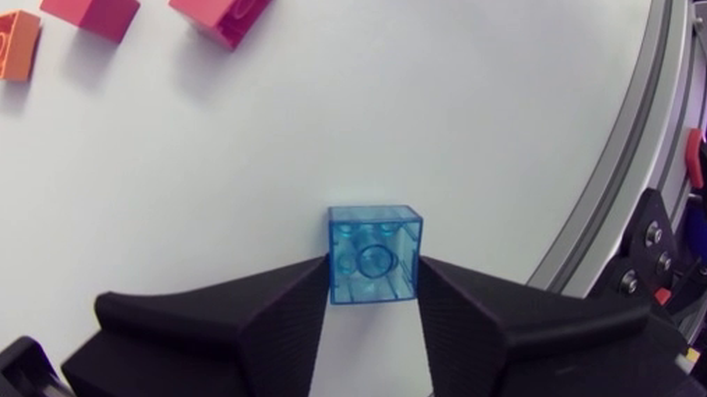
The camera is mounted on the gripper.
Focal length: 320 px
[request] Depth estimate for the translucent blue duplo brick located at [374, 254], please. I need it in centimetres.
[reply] That's 10.7 centimetres.
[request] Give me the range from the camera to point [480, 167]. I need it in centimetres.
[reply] Around 13.1 centimetres.
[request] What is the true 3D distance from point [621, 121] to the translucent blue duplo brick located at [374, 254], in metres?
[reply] Estimated: 0.170 metres.
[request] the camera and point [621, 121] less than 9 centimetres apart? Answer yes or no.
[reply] No
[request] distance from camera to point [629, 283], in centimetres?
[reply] It's roughly 10.7 centimetres from the lens.
